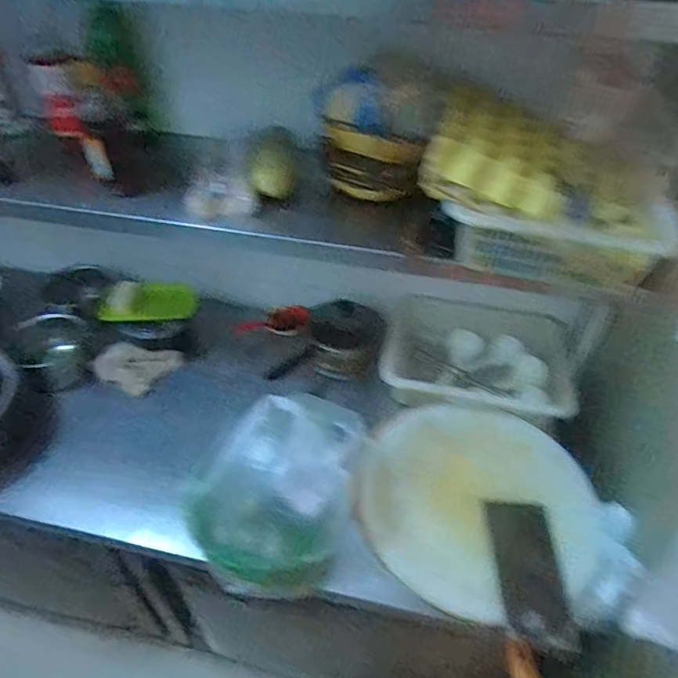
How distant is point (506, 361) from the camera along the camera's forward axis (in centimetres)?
108.0

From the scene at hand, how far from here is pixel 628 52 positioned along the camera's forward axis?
0.715 meters

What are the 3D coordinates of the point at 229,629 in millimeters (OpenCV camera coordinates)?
(-278, 740, 1299)

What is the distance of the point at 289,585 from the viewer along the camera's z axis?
778 millimetres

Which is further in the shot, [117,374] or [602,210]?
[117,374]

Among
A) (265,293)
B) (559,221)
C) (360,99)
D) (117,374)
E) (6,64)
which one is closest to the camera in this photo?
(559,221)

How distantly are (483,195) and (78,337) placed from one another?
0.858 m

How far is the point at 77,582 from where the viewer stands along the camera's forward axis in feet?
4.648

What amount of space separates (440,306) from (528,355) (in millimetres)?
221

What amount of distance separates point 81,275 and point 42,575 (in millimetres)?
851

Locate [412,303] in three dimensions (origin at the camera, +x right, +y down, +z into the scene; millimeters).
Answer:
(169, -81, 1165)

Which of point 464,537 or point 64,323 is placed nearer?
point 464,537

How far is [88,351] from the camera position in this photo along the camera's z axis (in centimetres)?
105.2

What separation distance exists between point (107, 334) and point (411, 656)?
1.080m

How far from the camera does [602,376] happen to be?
0.936 metres

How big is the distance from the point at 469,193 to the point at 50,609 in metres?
1.532

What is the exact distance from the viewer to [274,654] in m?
1.312

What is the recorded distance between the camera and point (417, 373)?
103.8 cm

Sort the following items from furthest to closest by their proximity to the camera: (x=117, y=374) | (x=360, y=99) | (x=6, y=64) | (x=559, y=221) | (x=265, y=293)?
(x=265, y=293), (x=117, y=374), (x=6, y=64), (x=360, y=99), (x=559, y=221)

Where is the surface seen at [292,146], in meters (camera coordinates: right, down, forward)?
(-0.071, -0.292, 0.773)

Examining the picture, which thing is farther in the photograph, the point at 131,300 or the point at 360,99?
the point at 131,300

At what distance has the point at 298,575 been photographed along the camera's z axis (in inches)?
30.40

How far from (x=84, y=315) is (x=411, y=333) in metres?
0.693
